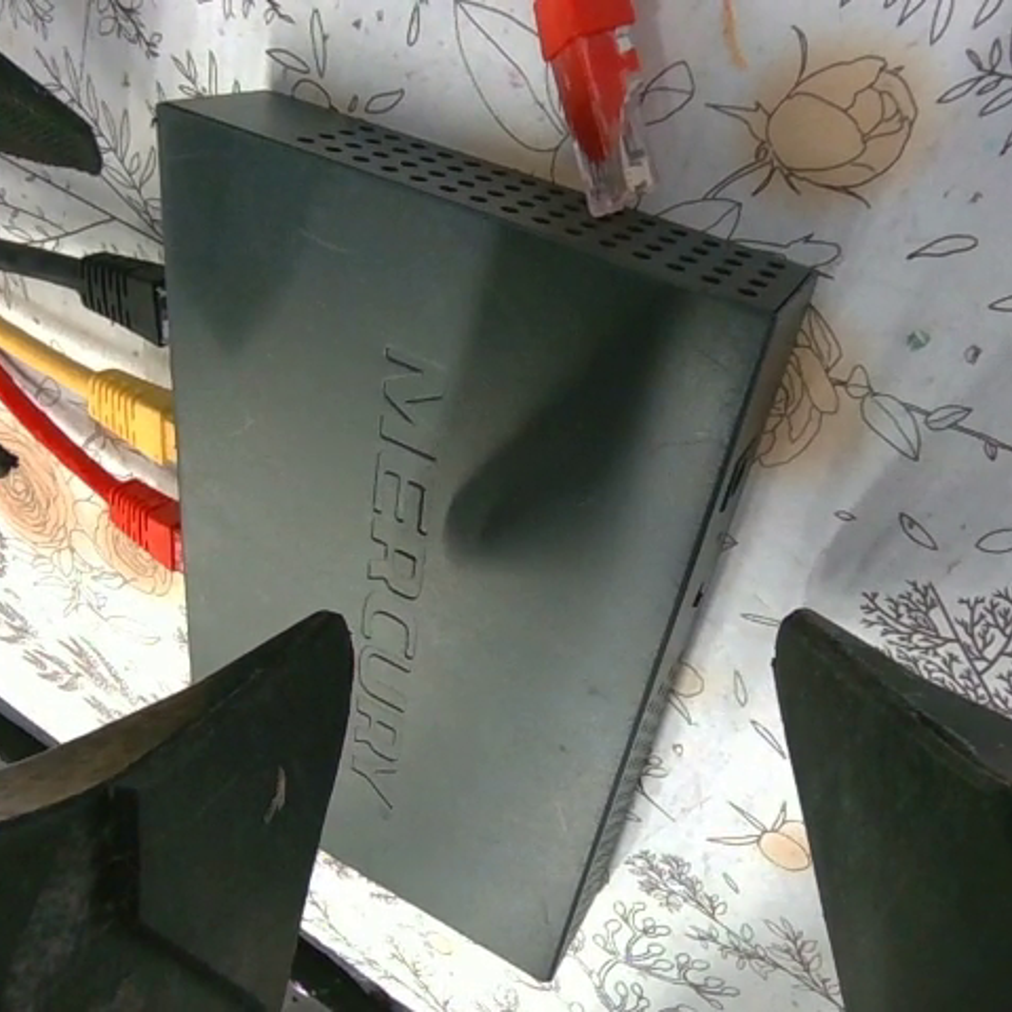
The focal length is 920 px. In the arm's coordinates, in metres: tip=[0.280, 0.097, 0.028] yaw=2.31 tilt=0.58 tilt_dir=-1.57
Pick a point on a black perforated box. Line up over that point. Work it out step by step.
Black perforated box: at (481, 363)
Going straight down, the gripper lands at: (563, 626)
Gap right in the image ≈ -0.013 m
Gap up in the image ≈ 0.043 m
Image right, in the arm's axes = (cos(yaw), sin(yaw)) = (cos(2.31), sin(2.31)) = (-0.674, 0.739)
Image up, in the arm's axes = (-sin(yaw), cos(yaw)) = (-0.739, -0.674)
Move = gap right × image right + gap up × image up = -0.013 × (-0.674, 0.739) + 0.043 × (-0.739, -0.674) = (-0.023, -0.039) m
Target = tip + move = (0.280, 0.097) + (-0.023, -0.039) = (0.257, 0.058) m
Length of the move = √((-0.023)² + (-0.039)²) = 0.045 m
Lined up already (within 0.02 m)? 0.045 ≥ 0.02, so no
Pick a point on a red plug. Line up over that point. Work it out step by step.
Red plug: at (616, 138)
Going straight down, the gripper lands at: (563, 626)
Gap right in the image ≈ 0.004 m
Gap up in the image ≈ 0.074 m
Image right, in the arm's axes = (cos(yaw), sin(yaw)) = (cos(2.31), sin(2.31)) = (-0.674, 0.739)
Image up, in the arm's axes = (-sin(yaw), cos(yaw)) = (-0.739, -0.674)
Move = gap right × image right + gap up × image up = 0.004 × (-0.674, 0.739) + 0.074 × (-0.739, -0.674) = (-0.057, -0.047) m
Target = tip + move = (0.280, 0.097) + (-0.057, -0.047) = (0.223, 0.050) m
Length of the move = √((-0.057)² + (-0.047)²) = 0.074 m
Lined up already (within 0.02 m)? 0.074 ≥ 0.02, so no
